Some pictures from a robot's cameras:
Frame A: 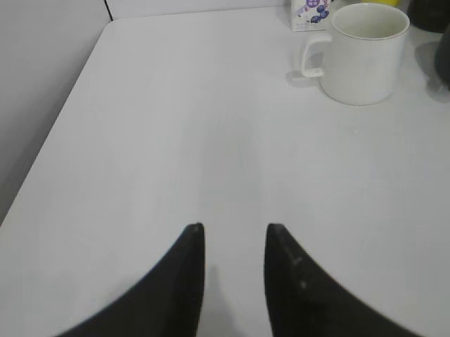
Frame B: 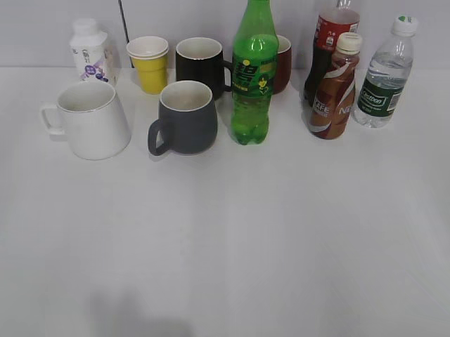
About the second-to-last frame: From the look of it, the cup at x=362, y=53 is 359 millimetres from the camera.
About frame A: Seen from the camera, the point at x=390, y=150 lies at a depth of 365 millimetres.
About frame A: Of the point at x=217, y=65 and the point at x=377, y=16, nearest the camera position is the point at x=377, y=16.
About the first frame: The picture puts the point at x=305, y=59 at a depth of 426 millimetres.
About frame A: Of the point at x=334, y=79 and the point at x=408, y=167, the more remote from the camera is the point at x=334, y=79.
